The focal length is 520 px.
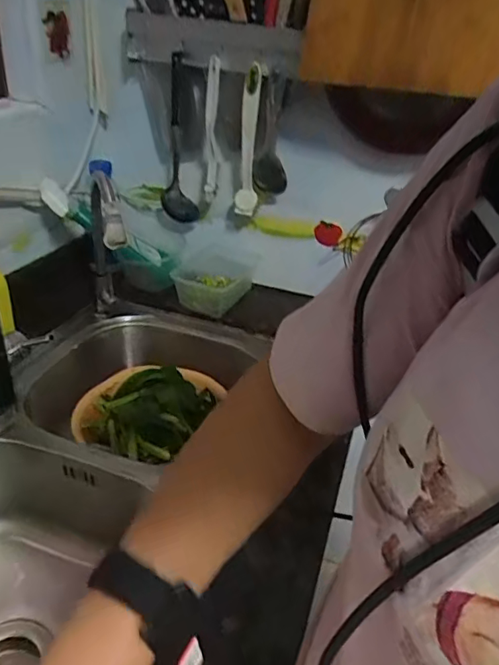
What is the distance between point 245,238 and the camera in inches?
44.64

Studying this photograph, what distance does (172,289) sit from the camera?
1.074 m

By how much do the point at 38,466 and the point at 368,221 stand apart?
0.718 m

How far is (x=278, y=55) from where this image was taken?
3.002 ft

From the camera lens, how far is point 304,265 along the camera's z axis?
1.076 meters

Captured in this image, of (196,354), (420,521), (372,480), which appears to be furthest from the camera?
(196,354)

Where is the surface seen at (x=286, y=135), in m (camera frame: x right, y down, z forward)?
(0.072, -0.380, 1.006)

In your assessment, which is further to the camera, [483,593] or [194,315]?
[194,315]

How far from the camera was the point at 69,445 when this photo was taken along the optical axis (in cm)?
70.8

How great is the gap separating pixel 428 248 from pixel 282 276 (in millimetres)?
835

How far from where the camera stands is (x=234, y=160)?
1131 mm

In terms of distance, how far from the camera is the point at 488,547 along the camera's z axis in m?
0.165

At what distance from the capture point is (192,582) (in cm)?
30.6

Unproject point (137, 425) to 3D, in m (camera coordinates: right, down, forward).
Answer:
(-0.171, 0.142, 0.797)

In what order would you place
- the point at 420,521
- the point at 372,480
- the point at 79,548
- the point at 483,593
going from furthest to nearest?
the point at 79,548 → the point at 372,480 → the point at 420,521 → the point at 483,593

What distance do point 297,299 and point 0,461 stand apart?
23.48 inches

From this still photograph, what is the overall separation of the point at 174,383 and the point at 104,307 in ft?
0.737

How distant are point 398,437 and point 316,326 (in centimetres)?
11.3

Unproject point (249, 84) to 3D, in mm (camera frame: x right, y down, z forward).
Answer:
(-1, -447, 940)

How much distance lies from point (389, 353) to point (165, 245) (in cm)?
90.6

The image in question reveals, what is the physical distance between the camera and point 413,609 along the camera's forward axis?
18.4 cm

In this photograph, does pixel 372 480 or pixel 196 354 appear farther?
pixel 196 354

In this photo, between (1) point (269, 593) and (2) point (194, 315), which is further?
(2) point (194, 315)
